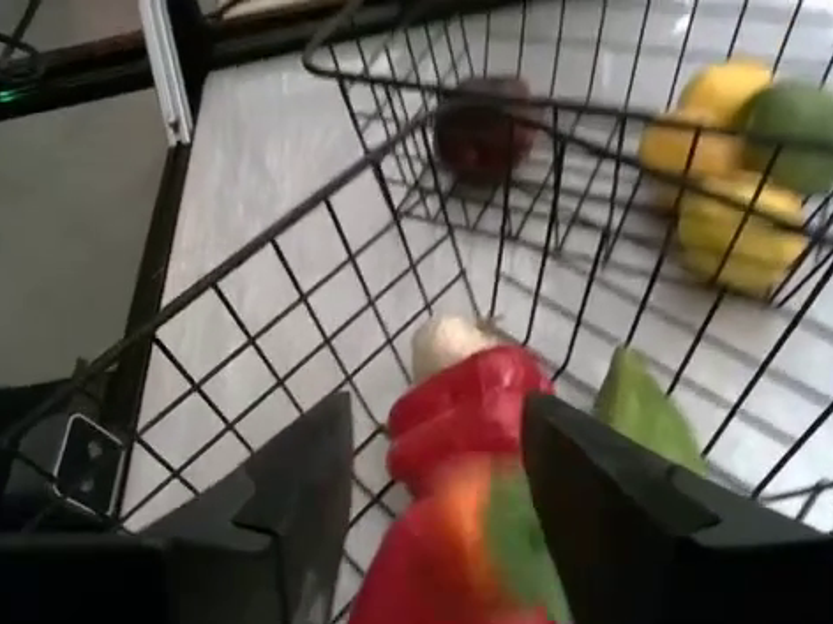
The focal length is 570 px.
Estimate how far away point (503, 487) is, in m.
0.192
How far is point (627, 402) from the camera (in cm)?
22.0
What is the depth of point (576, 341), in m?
0.314
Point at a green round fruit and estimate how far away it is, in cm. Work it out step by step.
Location: (795, 113)
Endpoints: (773, 181), (821, 91)
Size in pixels = sqrt((821 - 773)^2 + (181 - 91)^2) = 102 px
Actual size ≈ 5.6 cm
Depth = focal length * actual size / size in pixels = 570 * 5.6 / 102 = 31.3 cm
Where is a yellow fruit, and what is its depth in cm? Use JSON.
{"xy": [768, 249], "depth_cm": 28.7}
